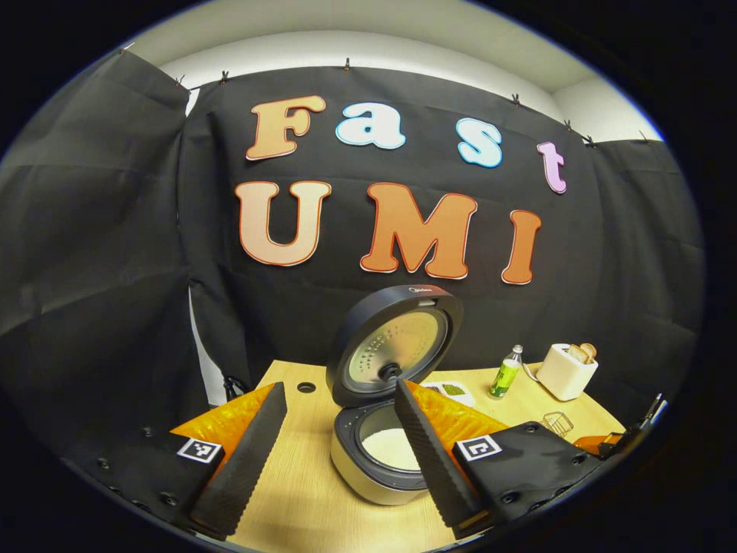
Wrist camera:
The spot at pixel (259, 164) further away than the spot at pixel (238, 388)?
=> No.
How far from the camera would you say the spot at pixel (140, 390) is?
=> Approximately 0.445 metres.
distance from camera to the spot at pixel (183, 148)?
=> Approximately 0.657 metres.
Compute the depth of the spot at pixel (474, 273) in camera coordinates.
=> Approximately 0.808 metres.
